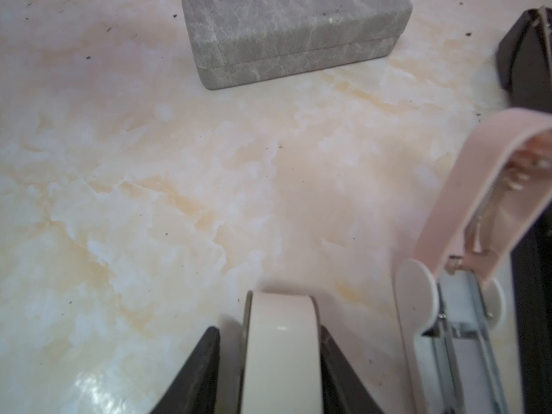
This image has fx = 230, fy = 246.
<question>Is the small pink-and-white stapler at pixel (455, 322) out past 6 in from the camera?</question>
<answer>nope</answer>
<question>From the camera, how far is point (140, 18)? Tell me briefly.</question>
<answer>8.2 in or so.</answer>
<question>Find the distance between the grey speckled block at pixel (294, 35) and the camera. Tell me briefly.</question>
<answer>6.1 in from the camera.</answer>
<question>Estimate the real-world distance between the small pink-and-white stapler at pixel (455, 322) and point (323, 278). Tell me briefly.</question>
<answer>roughly 2.0 in</answer>
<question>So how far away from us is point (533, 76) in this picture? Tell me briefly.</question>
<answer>6.4 in, roughly.</answer>
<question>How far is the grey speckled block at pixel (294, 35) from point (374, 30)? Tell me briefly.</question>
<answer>Estimated: 2.5 in.</answer>
